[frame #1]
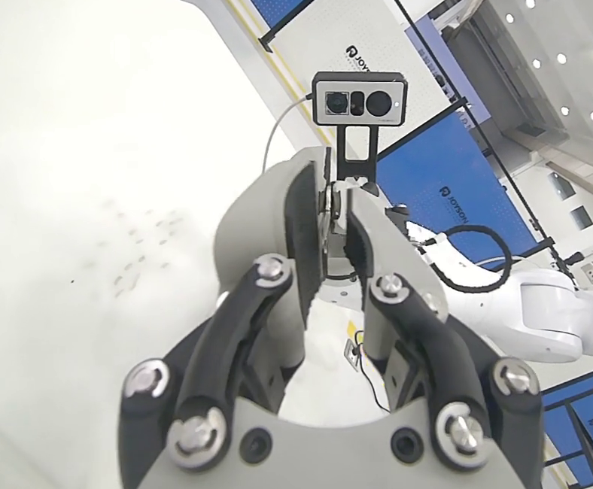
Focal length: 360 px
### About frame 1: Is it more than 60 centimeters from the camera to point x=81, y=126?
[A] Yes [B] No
B

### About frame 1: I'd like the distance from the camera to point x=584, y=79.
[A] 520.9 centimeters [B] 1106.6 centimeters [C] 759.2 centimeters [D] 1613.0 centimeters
A

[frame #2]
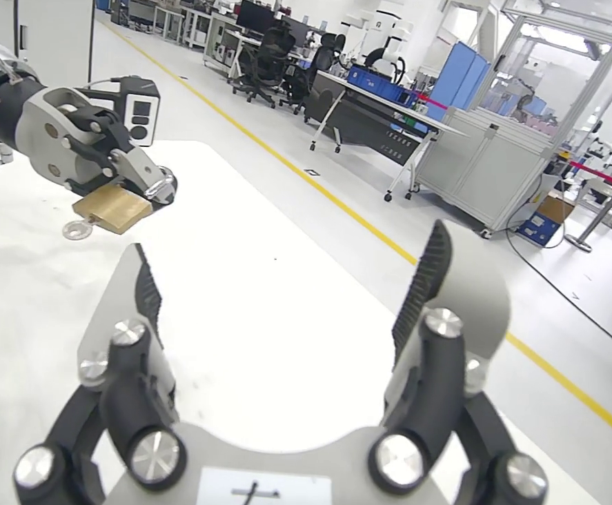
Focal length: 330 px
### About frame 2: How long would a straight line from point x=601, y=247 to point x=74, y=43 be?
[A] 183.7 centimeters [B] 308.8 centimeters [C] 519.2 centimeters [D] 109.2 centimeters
C

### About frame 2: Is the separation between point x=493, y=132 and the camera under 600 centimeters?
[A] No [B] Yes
B

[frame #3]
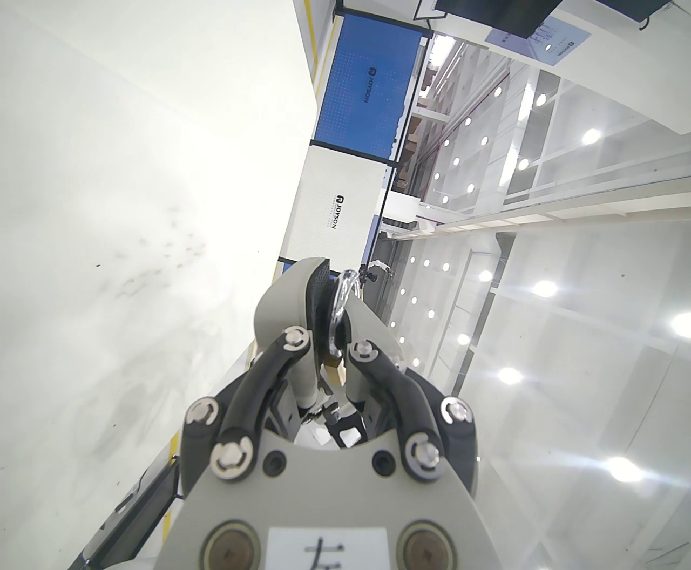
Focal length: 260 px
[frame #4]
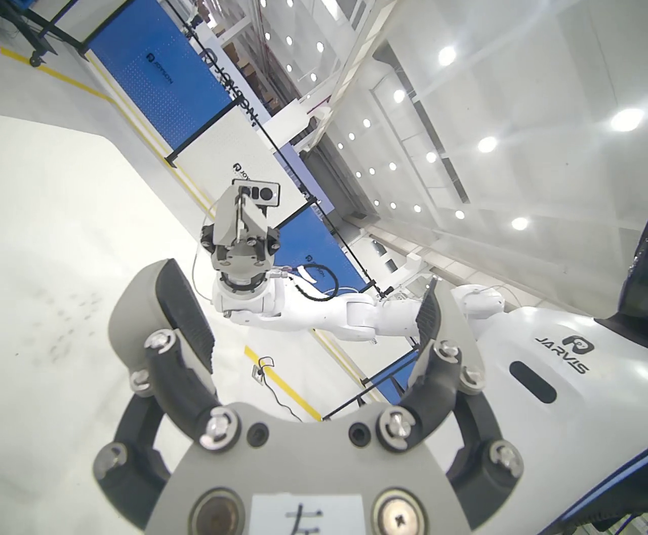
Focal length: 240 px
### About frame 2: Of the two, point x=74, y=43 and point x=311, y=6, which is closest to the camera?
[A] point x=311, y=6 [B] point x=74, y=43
B

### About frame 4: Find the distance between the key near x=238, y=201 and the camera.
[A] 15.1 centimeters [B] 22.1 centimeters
B

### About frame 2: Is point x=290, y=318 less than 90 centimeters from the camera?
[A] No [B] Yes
B

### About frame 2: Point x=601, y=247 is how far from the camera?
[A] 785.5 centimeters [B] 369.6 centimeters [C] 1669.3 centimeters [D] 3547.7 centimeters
B

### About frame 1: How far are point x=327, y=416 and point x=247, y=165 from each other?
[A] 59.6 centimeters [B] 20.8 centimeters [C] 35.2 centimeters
C

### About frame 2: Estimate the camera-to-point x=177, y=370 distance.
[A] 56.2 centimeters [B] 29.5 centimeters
B

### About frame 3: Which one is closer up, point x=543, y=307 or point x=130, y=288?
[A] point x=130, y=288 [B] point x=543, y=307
A

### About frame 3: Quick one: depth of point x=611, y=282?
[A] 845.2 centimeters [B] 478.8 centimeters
B

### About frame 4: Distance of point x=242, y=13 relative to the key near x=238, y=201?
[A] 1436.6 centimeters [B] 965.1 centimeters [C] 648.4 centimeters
B

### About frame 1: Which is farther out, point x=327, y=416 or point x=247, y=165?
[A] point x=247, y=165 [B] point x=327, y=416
A

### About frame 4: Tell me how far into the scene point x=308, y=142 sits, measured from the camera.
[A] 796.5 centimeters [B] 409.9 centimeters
A

